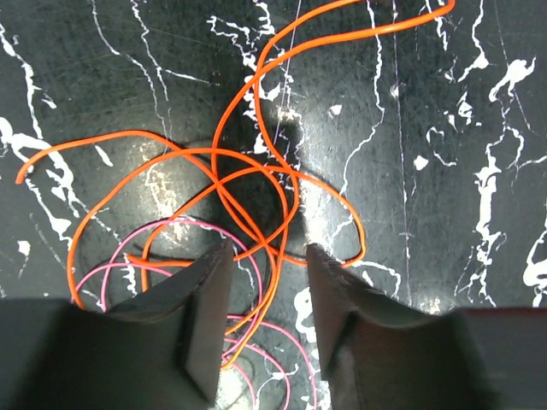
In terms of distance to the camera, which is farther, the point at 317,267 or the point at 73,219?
the point at 73,219

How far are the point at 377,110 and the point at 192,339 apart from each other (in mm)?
123

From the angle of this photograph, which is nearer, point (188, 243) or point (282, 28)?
point (282, 28)

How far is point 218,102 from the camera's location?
0.140m

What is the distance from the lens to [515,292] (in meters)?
0.188

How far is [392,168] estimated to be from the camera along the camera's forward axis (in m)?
0.156

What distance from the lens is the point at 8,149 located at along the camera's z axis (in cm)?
13.8

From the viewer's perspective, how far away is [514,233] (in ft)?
0.574

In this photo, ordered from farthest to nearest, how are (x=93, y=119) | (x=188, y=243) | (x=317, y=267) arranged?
1. (x=188, y=243)
2. (x=93, y=119)
3. (x=317, y=267)

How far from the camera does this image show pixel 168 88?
5.35 inches

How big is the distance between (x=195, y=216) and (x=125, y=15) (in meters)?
0.085

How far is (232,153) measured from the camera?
145 millimetres

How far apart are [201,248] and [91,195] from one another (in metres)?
0.054

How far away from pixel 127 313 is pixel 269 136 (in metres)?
0.100

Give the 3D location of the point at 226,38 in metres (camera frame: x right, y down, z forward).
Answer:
(-0.019, -0.068, 0.132)

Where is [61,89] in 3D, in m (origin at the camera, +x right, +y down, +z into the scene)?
(-0.086, -0.048, 0.132)

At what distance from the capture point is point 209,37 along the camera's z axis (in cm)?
13.1

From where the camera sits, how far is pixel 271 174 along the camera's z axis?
0.491ft

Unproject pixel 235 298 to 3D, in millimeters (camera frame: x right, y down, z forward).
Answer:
(-20, 46, 171)

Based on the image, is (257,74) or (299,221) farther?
(299,221)

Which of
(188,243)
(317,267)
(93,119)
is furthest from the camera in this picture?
(188,243)

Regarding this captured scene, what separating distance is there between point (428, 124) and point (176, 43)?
0.114 m

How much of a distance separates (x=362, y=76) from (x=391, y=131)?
28mm
